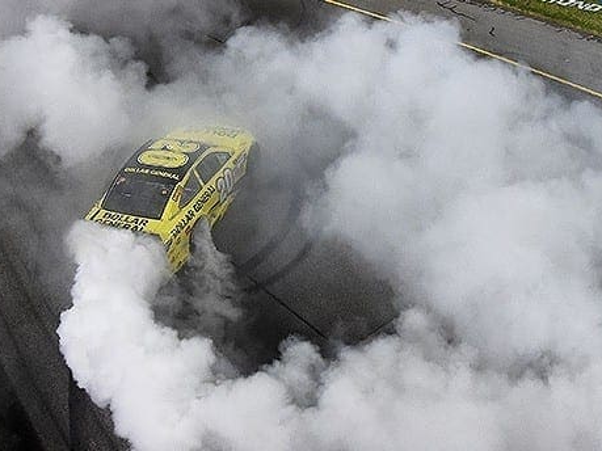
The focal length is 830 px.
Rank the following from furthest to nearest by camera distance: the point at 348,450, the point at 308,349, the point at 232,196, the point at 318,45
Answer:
the point at 318,45, the point at 232,196, the point at 308,349, the point at 348,450

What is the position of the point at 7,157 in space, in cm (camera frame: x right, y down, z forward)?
(-527, -121, 1475)

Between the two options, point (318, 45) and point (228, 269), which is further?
point (318, 45)

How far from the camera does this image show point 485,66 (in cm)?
1566

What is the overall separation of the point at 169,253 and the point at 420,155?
4.60 m

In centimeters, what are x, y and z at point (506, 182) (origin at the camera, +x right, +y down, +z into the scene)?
(313, -65, 1272)

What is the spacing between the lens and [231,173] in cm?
1290

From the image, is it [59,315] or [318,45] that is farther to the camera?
[318,45]

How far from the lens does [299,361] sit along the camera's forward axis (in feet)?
34.4

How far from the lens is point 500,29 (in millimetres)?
18466

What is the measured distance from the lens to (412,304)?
1161cm

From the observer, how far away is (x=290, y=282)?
12140 mm

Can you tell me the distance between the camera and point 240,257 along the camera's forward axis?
491 inches

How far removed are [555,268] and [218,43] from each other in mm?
9594

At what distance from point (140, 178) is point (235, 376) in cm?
354

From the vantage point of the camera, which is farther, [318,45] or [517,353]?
[318,45]

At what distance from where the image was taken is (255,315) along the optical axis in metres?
11.5

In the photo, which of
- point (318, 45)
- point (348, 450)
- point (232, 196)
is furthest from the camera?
point (318, 45)

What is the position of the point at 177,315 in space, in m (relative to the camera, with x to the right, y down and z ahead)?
(-1.65, 1.20, 11.07)

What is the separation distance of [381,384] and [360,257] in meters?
3.32

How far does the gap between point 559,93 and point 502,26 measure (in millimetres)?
2890

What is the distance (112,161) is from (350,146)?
4.13 m

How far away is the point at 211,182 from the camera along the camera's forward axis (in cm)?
1241
